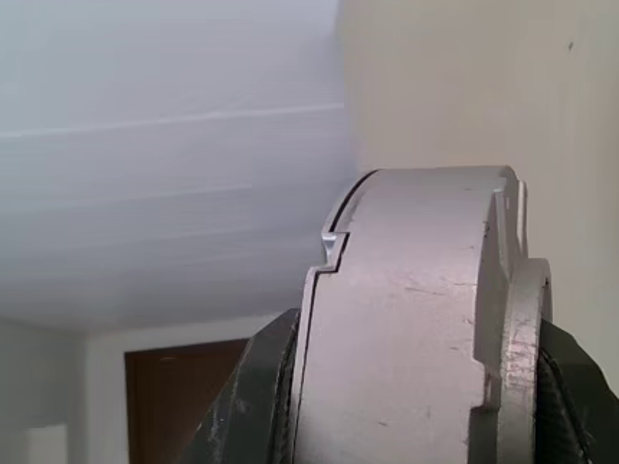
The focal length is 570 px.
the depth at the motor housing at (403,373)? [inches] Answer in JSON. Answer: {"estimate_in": 2.7}
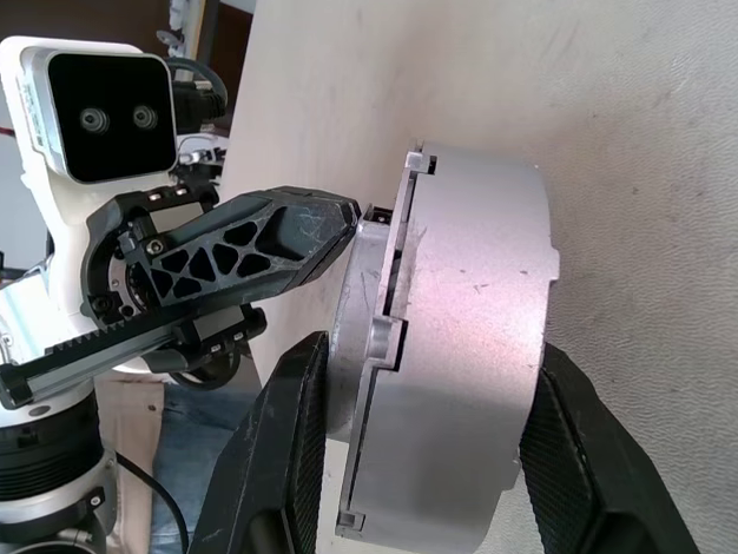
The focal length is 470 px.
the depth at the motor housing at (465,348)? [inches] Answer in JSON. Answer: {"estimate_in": 2.9}
